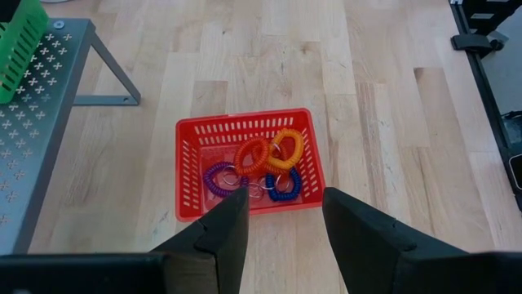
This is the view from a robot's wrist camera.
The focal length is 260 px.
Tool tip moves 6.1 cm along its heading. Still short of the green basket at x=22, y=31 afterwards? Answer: Yes
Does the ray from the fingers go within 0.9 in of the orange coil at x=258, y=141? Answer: No
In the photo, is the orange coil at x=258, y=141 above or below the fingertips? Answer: Above
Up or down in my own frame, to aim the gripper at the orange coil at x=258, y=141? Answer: Down
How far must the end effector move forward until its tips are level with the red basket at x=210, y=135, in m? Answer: Approx. 0.213 m
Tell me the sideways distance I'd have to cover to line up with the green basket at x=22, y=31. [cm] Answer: Left: 20.0 cm
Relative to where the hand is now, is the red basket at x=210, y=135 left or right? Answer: Left
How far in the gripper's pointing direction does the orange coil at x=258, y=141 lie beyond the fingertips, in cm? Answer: Approx. 21.7 cm
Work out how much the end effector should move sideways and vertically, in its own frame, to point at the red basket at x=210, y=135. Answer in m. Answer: Left: 0.075 m; down: 0.039 m
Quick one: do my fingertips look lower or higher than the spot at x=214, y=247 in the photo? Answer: Higher
